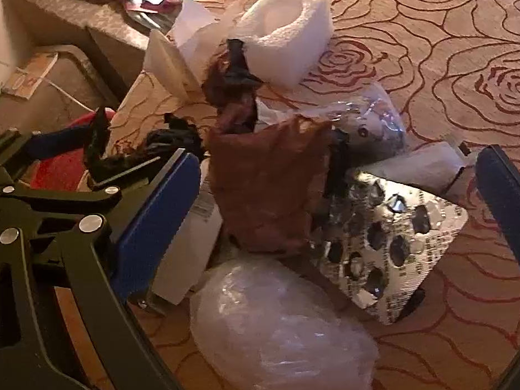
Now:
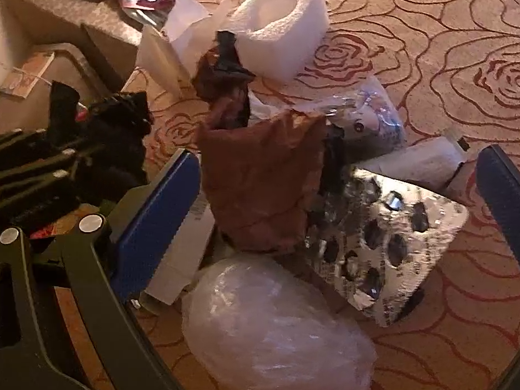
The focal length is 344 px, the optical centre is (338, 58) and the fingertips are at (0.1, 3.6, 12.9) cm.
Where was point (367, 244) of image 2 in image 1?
[371, 245]
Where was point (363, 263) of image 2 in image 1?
[367, 263]
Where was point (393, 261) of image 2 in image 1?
[396, 262]
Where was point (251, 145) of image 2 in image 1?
[259, 150]
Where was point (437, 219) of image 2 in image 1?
[438, 221]
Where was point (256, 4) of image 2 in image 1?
[262, 10]
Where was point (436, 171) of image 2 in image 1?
[438, 175]
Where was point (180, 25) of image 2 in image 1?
[187, 30]
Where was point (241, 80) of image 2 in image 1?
[250, 87]
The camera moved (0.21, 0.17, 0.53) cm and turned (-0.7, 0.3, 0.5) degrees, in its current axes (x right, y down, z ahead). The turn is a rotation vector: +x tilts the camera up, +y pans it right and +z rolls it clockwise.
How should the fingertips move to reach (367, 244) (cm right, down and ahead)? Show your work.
Match in image 1: (371, 245)
Lens distortion: too large to triangulate
Depth by eye: about 12.4 cm
Right of the camera: about 1.2 cm
Down from the camera: about 7.5 cm
Offset = (right, down, depth) - fingertips = (1.2, 7.5, 12.4) - (0.1, 3.6, 12.9) = (1.1, 3.9, -0.5) cm
Between the fingers? no
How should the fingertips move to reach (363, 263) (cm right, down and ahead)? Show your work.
Match in image 1: (367, 263)
Lens distortion: too large to triangulate
Depth by eye: about 11.8 cm
Right of the camera: about 1.0 cm
Down from the camera: about 8.1 cm
Offset = (right, down, depth) - fingertips = (1.0, 8.1, 11.8) - (0.1, 3.6, 12.9) = (0.9, 4.5, -1.1) cm
Between the fingers? no
